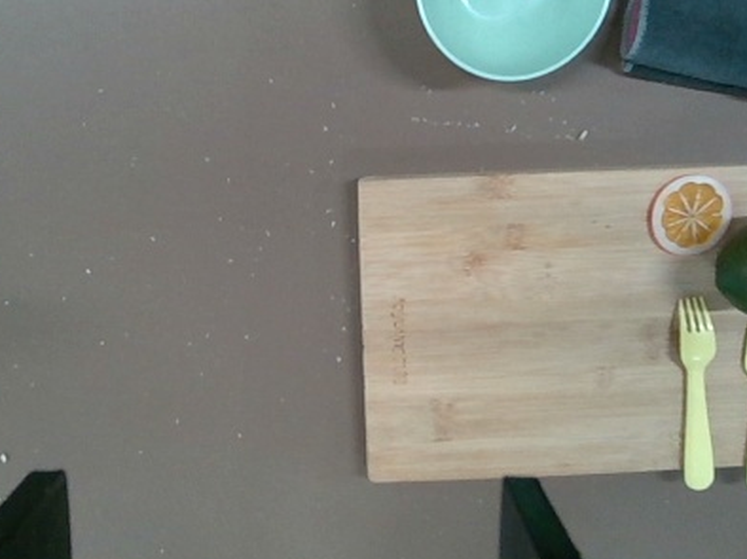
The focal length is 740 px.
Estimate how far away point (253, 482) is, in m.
0.582
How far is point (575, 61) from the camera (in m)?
0.504
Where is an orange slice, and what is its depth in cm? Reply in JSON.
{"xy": [691, 209], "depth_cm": 51.0}
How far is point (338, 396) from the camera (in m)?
0.564
